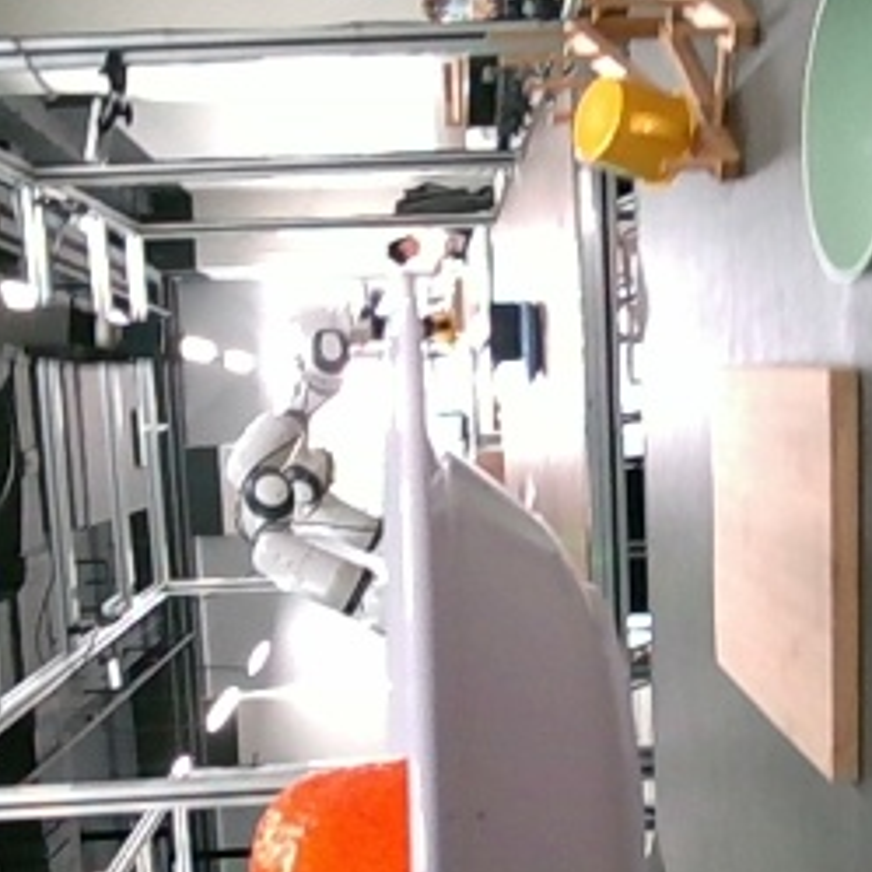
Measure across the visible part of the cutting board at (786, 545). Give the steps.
True span ≈ 24.1 cm
Edge pixels: (786, 369), (786, 737)
Span in the image = 737 - 369 = 368 px
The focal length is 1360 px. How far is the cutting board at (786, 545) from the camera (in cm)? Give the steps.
Distance = focal length × true span / span in the image = 1360 × 24.1 / 368 = 89.1 cm
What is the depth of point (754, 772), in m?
1.049
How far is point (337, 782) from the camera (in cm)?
21.9
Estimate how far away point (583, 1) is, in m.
1.166
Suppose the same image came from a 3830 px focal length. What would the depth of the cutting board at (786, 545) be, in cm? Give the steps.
Distance = focal length × true span / span in the image = 3830 × 24.1 / 368 = 250.8 cm
